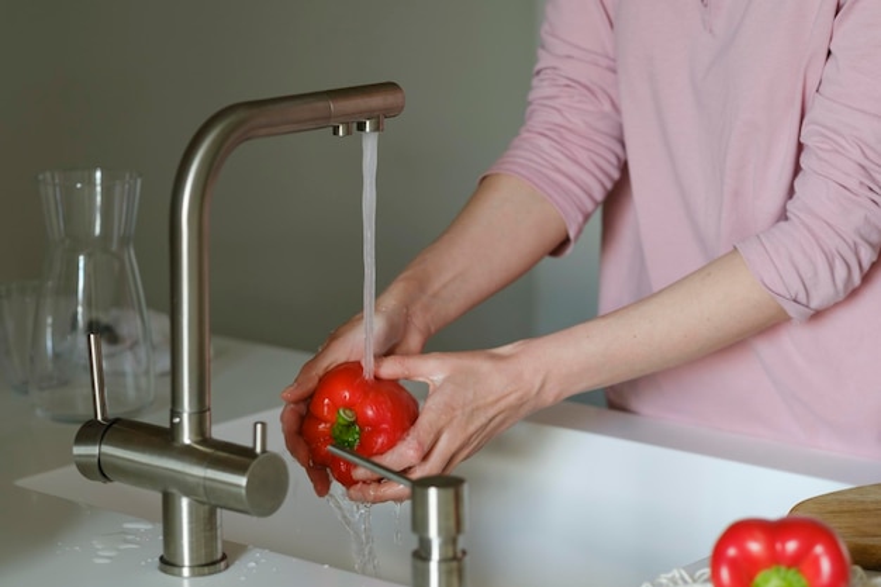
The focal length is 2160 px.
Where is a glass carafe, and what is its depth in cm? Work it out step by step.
Pixel: (89, 296)
Edges: (89, 417), (92, 169)
Apparent size = √((92 − 89)² + (417 − 169)²) = 248 px
Physical size ≈ 22.7 cm
Distance from the camera = focal length × physical size / apparent size = 2160 × 22.7 / 248 = 197.7 cm
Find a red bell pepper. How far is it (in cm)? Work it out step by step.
Pixel: (355, 417)
Edges: (308, 446), (403, 387)
Apparent size = √((403 − 308)² + (446 − 387)²) = 112 px
Physical size ≈ 9.0 cm
Distance from the camera = focal length × physical size / apparent size = 2160 × 9.0 / 112 = 173.6 cm
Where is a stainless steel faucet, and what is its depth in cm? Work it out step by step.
Pixel: (187, 434)
Edges: (162, 569), (280, 100)
Apparent size = √((280 − 162)² + (569 − 100)²) = 484 px
Physical size ≈ 32.7 cm
Distance from the camera = focal length × physical size / apparent size = 2160 × 32.7 / 484 = 145.9 cm
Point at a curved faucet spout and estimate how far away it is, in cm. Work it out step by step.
Pixel: (197, 220)
Edges: (172, 425), (296, 96)
Apparent size = √((296 − 172)² + (425 − 96)²) = 352 px
Physical size ≈ 23.5 cm
Distance from the camera = focal length × physical size / apparent size = 2160 × 23.5 / 352 = 144.2 cm
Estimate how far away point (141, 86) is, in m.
2.555
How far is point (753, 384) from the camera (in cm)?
201.3
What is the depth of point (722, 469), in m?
1.843
